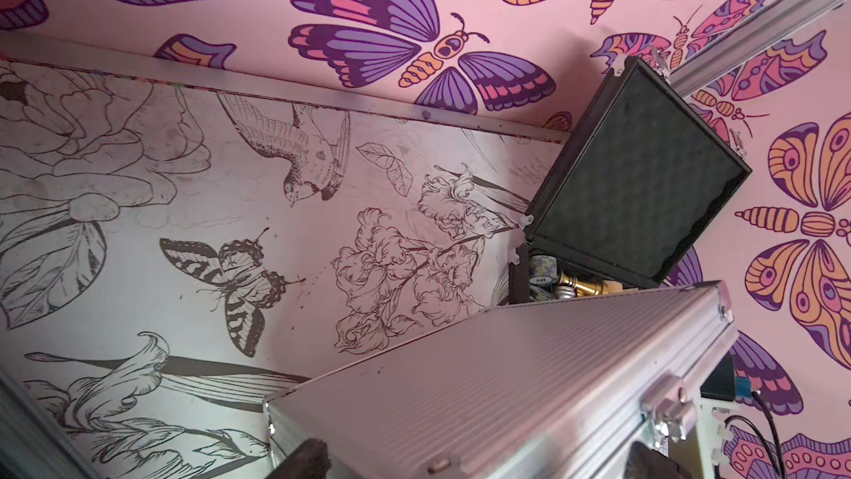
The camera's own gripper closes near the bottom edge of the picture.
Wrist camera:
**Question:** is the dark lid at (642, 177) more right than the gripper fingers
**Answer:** yes

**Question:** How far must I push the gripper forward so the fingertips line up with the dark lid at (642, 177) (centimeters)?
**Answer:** 38.3cm

